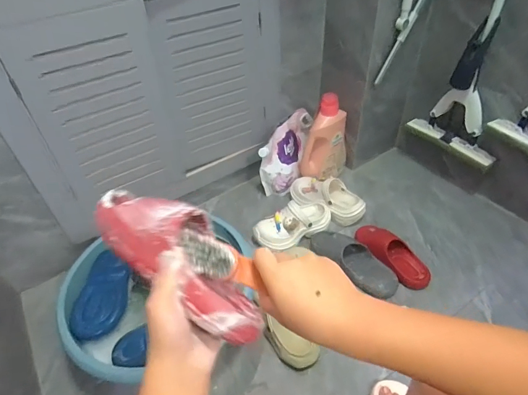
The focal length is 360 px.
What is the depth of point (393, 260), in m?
1.01
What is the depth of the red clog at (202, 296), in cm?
38.7
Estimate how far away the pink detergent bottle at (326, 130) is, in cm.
124.2
